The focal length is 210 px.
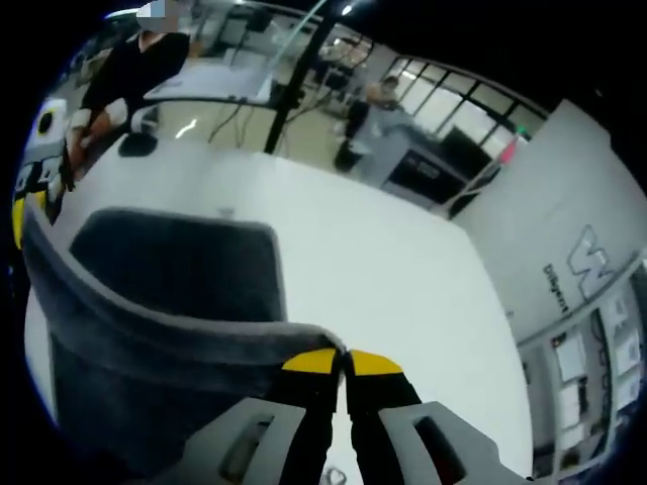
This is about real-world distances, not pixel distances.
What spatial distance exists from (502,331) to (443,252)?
0.342m

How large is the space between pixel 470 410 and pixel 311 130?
2.958 meters

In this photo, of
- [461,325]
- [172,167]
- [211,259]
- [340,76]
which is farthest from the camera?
[340,76]

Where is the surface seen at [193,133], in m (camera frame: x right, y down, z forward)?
(-1.277, -1.045, 1.356)

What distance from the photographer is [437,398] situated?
10.44 inches

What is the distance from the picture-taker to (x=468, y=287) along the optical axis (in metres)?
0.515

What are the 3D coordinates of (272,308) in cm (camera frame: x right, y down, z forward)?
(-7.6, 6.6, 23.6)

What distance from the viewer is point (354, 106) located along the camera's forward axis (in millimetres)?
2314

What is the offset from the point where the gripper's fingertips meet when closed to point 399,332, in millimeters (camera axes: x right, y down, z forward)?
(87, 74, 187)

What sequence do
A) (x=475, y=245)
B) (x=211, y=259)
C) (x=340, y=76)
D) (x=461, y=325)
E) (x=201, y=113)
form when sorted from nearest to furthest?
(x=211, y=259) < (x=461, y=325) < (x=201, y=113) < (x=475, y=245) < (x=340, y=76)

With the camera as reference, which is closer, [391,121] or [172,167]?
[172,167]

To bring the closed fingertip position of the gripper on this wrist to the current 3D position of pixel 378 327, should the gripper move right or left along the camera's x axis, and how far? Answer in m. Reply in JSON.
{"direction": "right", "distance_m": 0.049}

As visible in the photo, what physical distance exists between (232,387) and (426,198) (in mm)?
2432

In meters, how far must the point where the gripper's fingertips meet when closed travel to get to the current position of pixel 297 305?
0.151

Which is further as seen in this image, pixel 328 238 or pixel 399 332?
pixel 328 238

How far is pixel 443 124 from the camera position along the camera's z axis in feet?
10.455

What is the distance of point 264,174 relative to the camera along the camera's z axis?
382 millimetres

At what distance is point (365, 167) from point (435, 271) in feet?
6.317

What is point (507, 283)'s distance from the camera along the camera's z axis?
174.8cm

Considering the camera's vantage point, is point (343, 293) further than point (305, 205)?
No

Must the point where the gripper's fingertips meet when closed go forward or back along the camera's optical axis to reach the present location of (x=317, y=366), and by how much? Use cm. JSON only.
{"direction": "back", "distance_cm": 4.2}

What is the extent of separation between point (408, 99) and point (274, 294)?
535.7 cm

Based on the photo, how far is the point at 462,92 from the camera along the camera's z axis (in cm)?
269.0

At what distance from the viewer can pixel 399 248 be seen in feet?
1.476

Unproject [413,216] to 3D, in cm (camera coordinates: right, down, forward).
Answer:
(21.6, -10.0, 58.0)

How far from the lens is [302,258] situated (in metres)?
0.313

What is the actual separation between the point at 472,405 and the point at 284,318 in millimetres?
406
